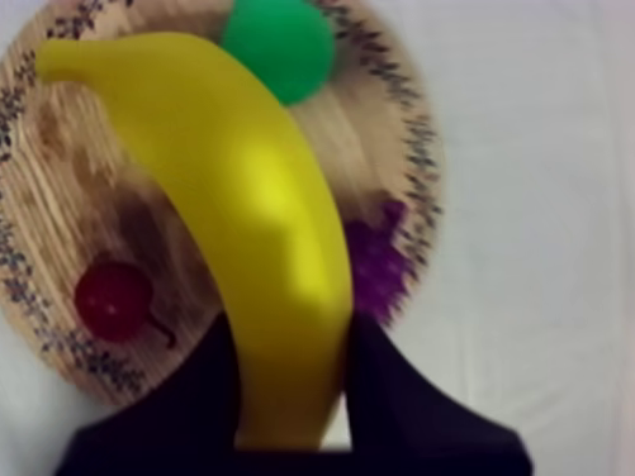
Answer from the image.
**Question:** please estimate depth for the board at pixel (38, 189)
Report lengths in millimetres. Roughly is fine. (Use "missing" if it's out of view.)
**Answer:** 261

**Question:** how about the spot at pixel (396, 265), is it farther than 500 millimeters from the camera
**Answer:** No

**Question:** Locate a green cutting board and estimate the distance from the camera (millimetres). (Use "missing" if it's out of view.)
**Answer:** missing

**Question:** the depth at the spot at pixel (562, 209)? Report lengths in millimetres. Roughly is fine.
**Answer:** 371

